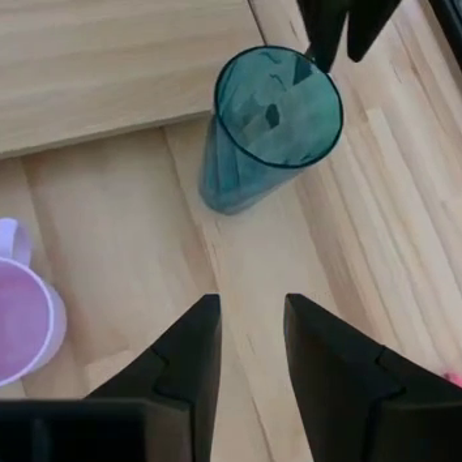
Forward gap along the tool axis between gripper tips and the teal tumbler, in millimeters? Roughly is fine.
Approx. 251 millimetres.
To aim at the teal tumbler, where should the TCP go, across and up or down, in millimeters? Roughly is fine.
Right by 36 millimetres; up by 33 millimetres.
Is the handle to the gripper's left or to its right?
Left.
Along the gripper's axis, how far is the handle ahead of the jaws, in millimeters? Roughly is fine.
Approx. 187 millimetres.
